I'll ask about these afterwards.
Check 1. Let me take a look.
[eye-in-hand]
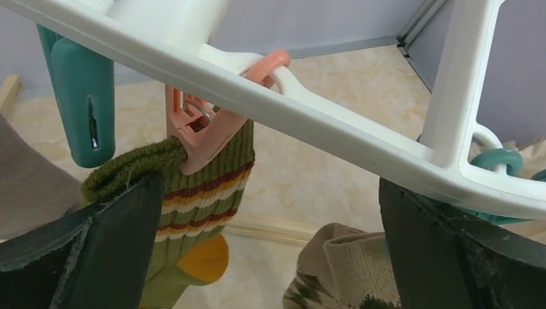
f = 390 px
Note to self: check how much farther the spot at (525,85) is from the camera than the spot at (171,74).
Along the viewing axis, the spot at (525,85) lies beyond the spot at (171,74) by 569 millimetres.
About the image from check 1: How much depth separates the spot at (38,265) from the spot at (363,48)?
Compared with the spot at (38,265), the spot at (363,48) is farther from the lens by 677 millimetres.
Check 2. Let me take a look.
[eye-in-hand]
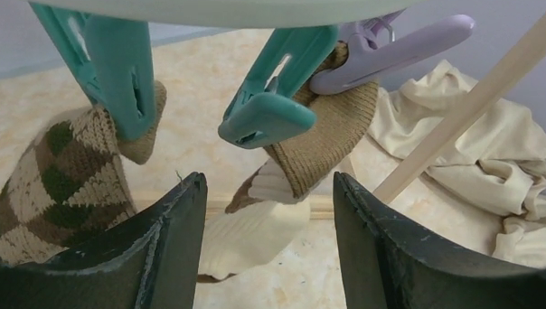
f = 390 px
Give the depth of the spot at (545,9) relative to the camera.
The distance from the camera to the spot at (545,9) is 584 millimetres.
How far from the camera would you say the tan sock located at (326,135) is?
The distance from the camera to the tan sock located at (326,135) is 138 millimetres.
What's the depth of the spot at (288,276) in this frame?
Looking through the camera, the spot at (288,276) is about 471 millimetres away.
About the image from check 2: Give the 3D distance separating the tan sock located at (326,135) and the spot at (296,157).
The tan sock located at (326,135) and the spot at (296,157) are 14 millimetres apart.
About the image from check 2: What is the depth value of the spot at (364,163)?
The distance from the camera to the spot at (364,163) comes out to 628 millimetres.
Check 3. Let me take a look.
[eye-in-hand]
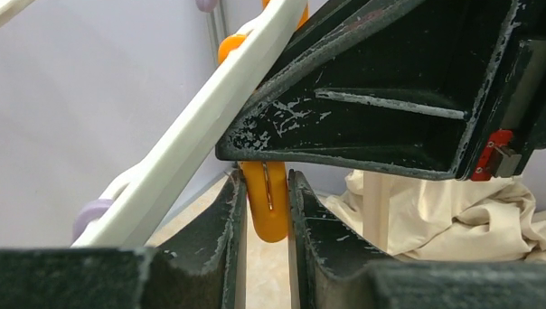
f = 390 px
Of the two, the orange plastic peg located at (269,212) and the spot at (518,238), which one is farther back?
From the camera's viewpoint, the farther of the orange plastic peg located at (269,212) and the spot at (518,238) is the spot at (518,238).
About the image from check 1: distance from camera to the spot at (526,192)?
Looking through the camera, the spot at (526,192) is about 102 millimetres away.
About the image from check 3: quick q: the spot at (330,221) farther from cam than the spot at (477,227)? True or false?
False
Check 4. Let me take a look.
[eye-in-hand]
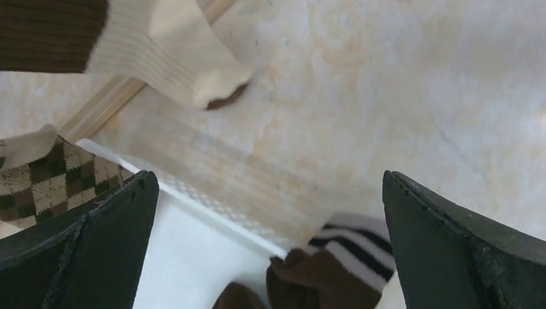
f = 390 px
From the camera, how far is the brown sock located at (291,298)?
The camera sees the brown sock located at (291,298) at a depth of 293 millimetres.
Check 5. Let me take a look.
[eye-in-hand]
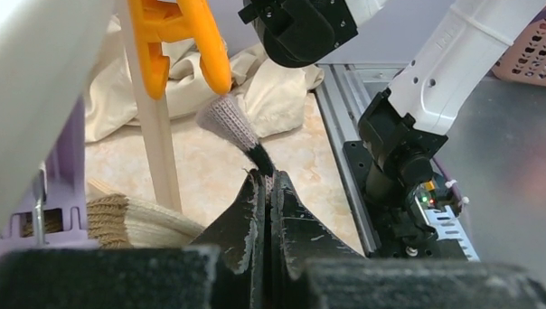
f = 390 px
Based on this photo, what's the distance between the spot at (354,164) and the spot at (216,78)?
Measured point to point, the spot at (354,164) and the spot at (216,78) are 460 millimetres apart.
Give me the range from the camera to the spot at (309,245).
In this image, the depth of the spot at (309,245) is roughly 82 millimetres.
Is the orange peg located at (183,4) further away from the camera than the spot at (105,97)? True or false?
False
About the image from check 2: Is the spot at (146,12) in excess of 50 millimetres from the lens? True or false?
True
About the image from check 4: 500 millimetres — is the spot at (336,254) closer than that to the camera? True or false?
True
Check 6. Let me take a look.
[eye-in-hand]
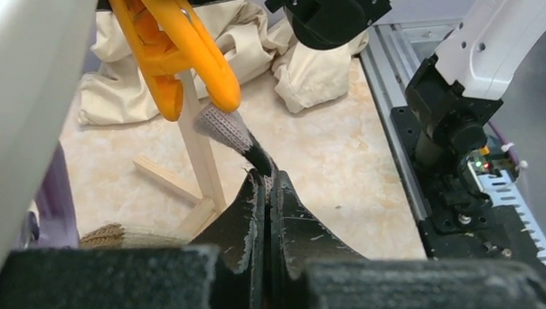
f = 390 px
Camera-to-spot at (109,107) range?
The depth at the spot at (109,107) is 573 millimetres.
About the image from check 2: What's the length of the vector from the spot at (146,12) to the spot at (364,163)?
The Euclidean distance from the spot at (146,12) to the spot at (364,163) measures 589 millimetres.
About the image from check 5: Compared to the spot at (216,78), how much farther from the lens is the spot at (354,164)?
The spot at (354,164) is more remote from the camera than the spot at (216,78) by 440 millimetres.
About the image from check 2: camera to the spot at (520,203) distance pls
From where the picture was taken, the spot at (520,203) is about 587 millimetres away.
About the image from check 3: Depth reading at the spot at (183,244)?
The photo places the spot at (183,244) at a depth of 83 millimetres.
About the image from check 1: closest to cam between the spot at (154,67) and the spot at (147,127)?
Of the spot at (147,127) and the spot at (154,67), the one nearer the lens is the spot at (154,67).
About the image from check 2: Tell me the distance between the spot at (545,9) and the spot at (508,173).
The distance from the spot at (545,9) to the spot at (508,173) is 258 millimetres.
